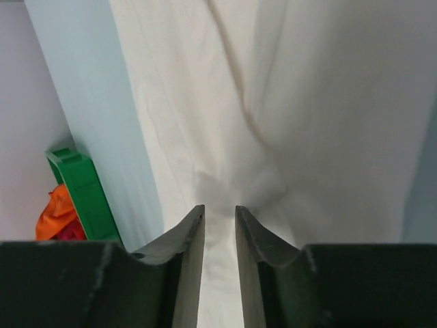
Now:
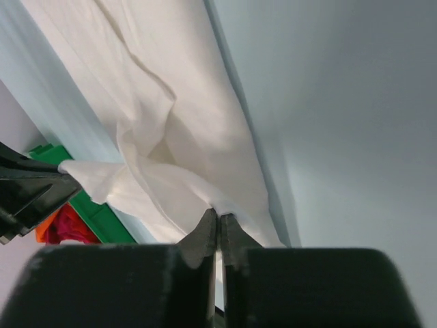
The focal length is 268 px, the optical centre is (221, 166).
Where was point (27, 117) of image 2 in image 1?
[62, 117]
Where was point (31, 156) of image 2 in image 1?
[55, 162]
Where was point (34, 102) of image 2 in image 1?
[77, 113]
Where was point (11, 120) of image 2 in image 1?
[46, 117]
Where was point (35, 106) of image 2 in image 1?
[76, 116]
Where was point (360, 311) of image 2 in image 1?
on the gripper
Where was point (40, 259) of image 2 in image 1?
on the gripper
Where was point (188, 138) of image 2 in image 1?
hidden
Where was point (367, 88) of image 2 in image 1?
out of view
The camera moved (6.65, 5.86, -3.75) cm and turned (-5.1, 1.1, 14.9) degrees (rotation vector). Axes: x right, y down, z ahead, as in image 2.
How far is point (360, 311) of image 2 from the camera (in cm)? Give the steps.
In image 1: it moves with the camera, so can't triangulate
Depth by eye ≈ 2.9 cm
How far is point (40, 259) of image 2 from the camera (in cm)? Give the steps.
In image 1: it moves with the camera, so can't triangulate
Depth by eye ≈ 3.3 cm
